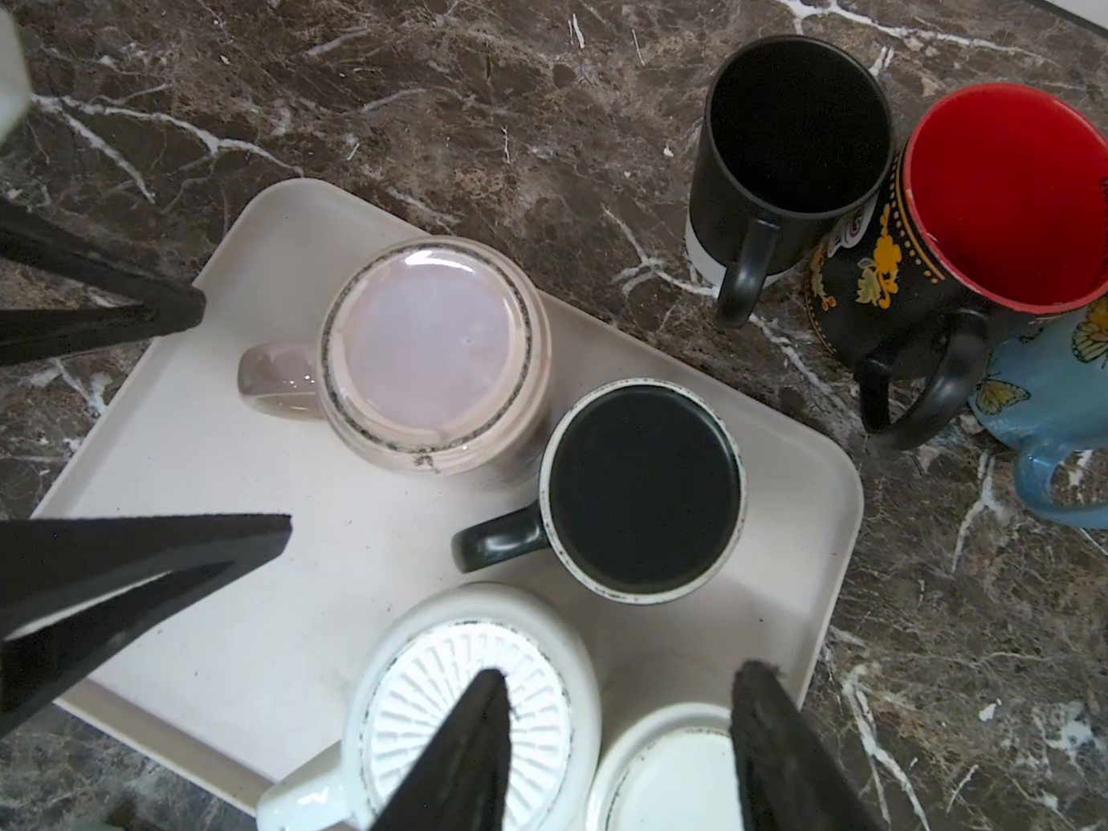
Question: To swap the places of the red-lined mug at (1000, 236) and the black mug at (796, 112), which way in the image must the black mug at (796, 112) move, left or right?
[A] left
[B] right
Answer: B

Question: To grab the red-lined mug at (1000, 236) from the side while staying clear of the black mug at (796, 112), approach from its right or left side, camera's view?
[A] right
[B] left
Answer: A

